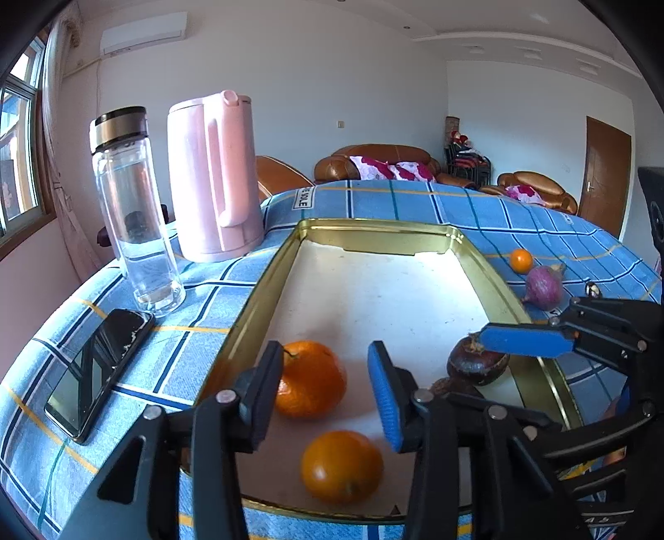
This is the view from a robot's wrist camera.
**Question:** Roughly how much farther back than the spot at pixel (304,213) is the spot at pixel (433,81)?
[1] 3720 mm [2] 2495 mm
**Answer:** [2] 2495 mm

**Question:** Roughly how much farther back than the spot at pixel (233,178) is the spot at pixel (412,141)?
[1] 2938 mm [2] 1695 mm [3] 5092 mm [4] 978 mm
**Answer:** [1] 2938 mm

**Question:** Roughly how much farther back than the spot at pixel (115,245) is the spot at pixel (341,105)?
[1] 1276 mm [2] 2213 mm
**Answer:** [2] 2213 mm

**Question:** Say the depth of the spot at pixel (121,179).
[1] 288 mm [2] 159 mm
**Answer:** [2] 159 mm

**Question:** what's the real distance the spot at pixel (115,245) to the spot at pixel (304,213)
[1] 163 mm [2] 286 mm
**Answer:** [2] 286 mm

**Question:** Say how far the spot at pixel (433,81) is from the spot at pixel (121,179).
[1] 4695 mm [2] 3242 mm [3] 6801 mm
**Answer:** [1] 4695 mm

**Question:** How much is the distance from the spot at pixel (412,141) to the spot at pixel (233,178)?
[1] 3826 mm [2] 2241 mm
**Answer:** [1] 3826 mm

